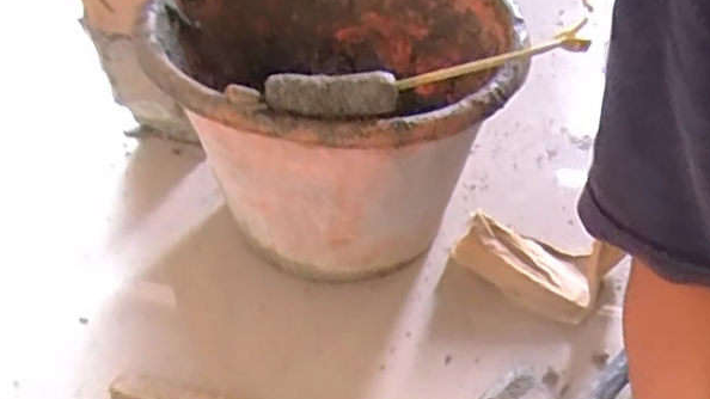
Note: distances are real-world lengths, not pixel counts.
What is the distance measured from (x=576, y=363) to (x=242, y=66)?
1.213 ft

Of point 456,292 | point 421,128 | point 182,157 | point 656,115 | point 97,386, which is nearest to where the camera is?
point 656,115

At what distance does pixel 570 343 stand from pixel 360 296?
0.587 ft

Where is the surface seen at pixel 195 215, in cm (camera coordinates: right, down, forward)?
(-14.5, 1.6, 66.7)

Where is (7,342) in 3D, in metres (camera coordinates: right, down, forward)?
(-0.266, 0.111, 0.563)

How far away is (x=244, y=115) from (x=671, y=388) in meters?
0.28

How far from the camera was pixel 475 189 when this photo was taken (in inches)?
26.91

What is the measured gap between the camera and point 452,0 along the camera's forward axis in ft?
1.96

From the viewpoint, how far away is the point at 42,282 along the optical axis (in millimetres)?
610

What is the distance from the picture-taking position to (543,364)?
53.3 cm

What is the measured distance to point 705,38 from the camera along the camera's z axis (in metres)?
0.21

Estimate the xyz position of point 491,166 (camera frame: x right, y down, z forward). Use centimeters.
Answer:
(14.0, -3.3, 71.2)

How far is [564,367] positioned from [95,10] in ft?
1.65

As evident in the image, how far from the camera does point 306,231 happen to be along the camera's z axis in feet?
1.78

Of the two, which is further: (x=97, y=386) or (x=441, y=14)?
(x=441, y=14)

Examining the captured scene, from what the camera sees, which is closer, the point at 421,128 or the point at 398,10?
the point at 421,128

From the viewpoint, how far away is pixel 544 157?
722 mm

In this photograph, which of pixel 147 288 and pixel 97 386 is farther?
pixel 147 288

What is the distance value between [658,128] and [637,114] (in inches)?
0.41

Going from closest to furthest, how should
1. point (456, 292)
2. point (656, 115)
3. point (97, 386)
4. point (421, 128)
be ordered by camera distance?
point (656, 115)
point (421, 128)
point (97, 386)
point (456, 292)

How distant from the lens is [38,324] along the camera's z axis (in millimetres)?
577

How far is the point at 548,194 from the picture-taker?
2.182ft

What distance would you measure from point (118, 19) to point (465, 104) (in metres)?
0.35
